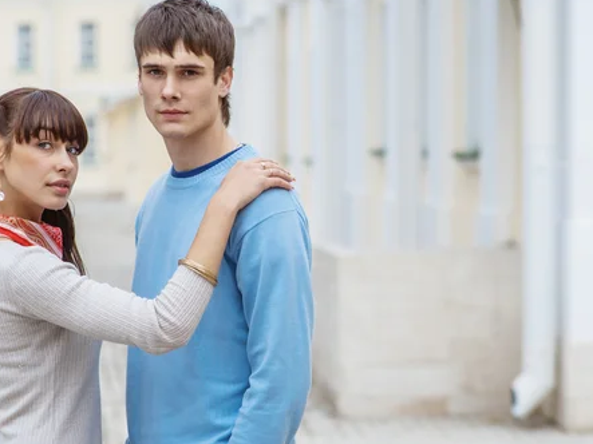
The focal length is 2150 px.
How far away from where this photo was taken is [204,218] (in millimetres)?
3763

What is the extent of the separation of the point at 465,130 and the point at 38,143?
1186 cm

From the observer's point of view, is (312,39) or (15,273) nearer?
(15,273)

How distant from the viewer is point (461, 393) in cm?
1187

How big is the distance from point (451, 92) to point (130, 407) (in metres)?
12.2

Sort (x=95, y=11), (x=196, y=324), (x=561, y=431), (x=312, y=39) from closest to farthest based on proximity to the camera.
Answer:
(x=196, y=324), (x=561, y=431), (x=312, y=39), (x=95, y=11)

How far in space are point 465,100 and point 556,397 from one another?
456cm

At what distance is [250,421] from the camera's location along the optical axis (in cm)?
374

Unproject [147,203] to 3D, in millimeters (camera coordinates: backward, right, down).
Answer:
(-4167, -289, -35)

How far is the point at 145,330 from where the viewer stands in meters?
3.70

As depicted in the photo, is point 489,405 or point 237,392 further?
point 489,405

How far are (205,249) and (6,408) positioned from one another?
512 millimetres

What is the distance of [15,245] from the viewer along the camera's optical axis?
3844 mm

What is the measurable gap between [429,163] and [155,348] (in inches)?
519

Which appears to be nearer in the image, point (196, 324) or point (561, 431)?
point (196, 324)

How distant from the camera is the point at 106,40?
75.8 m

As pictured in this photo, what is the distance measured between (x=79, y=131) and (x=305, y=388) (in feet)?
2.11

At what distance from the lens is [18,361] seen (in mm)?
3878

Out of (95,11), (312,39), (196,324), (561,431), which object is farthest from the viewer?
(95,11)

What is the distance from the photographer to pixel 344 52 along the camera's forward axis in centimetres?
2086

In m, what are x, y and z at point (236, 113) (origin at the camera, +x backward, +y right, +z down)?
(-29.14, -0.82, -1.48)

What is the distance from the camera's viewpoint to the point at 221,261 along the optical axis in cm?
379

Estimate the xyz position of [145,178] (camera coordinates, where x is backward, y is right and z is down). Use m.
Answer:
(-58.99, -4.16, -1.20)
